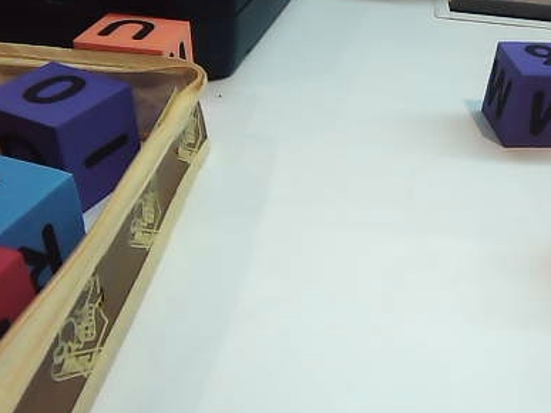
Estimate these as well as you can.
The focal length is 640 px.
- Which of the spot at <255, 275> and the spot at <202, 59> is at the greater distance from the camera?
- the spot at <202, 59>
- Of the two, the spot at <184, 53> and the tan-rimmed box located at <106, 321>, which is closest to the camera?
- the tan-rimmed box located at <106, 321>
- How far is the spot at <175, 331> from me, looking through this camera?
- around 27.4 cm
